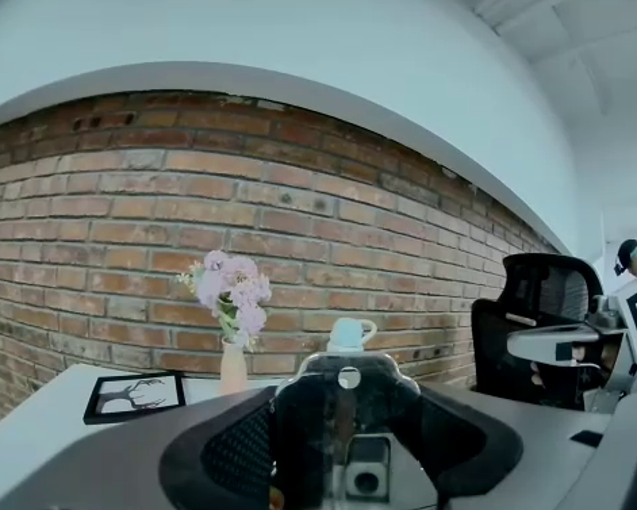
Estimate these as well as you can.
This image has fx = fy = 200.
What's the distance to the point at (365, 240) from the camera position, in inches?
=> Around 21.0 in.
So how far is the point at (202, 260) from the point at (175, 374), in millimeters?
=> About 273 mm, straight-line.
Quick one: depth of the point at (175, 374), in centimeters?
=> Depth: 37.9 cm.
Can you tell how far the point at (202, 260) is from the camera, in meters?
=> Roughly 0.428 m from the viewpoint.
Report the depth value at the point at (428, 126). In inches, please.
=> About 17.2 in from the camera.
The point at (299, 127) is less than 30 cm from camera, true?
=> Nope.
